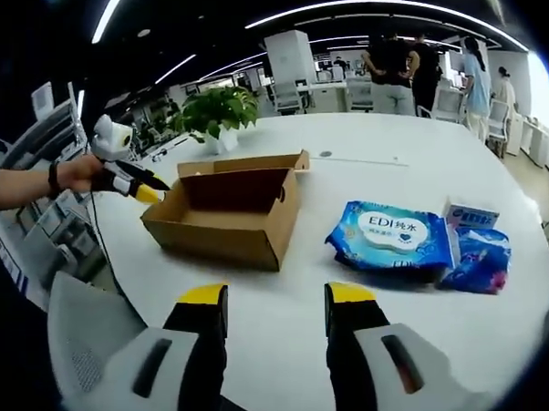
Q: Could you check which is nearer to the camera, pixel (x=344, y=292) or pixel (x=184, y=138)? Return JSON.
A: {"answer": "pixel (x=344, y=292)"}
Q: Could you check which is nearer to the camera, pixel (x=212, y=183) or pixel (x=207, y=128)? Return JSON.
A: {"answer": "pixel (x=212, y=183)"}
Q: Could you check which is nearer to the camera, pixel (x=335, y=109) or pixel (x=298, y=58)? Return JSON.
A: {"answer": "pixel (x=335, y=109)"}
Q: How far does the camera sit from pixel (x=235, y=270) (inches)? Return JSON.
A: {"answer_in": 11.5}
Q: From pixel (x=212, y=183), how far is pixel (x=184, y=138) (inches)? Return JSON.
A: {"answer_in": 52.7}
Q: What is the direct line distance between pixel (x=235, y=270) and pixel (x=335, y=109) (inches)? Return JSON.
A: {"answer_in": 121.9}
